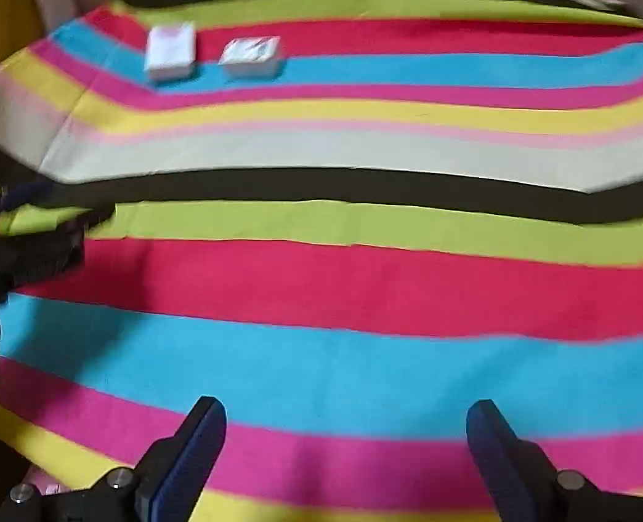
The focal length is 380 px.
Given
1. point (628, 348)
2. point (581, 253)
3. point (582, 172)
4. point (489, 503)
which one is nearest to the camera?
point (489, 503)

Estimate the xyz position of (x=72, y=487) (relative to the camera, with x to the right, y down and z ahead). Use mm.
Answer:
(-169, 142, 177)

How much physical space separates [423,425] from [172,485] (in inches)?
5.85

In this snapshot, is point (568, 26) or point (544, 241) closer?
point (544, 241)

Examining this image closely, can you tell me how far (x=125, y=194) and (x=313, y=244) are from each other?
0.213 metres

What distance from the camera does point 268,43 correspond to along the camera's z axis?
439 millimetres

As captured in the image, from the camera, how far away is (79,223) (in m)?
0.200

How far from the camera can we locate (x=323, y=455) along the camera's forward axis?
0.592 feet

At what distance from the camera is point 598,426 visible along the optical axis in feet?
0.534

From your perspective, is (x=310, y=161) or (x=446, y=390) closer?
(x=446, y=390)

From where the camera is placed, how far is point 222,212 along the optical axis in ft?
0.988

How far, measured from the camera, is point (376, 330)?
0.727 ft

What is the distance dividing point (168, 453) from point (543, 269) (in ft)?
0.829

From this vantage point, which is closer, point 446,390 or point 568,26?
point 446,390

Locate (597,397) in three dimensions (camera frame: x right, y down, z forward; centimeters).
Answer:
(16.6, 7.8, 17.3)

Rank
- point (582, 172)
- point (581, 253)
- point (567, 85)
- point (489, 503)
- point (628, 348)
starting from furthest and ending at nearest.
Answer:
1. point (567, 85)
2. point (582, 172)
3. point (581, 253)
4. point (628, 348)
5. point (489, 503)

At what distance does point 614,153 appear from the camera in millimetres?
276

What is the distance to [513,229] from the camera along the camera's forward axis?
0.852 ft

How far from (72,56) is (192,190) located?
13.04 inches

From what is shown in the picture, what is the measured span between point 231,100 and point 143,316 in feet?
0.977

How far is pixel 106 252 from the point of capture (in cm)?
29.5

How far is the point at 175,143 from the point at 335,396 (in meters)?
0.328

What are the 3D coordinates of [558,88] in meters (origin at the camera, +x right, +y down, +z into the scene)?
(0.275, -0.216, 0.353)
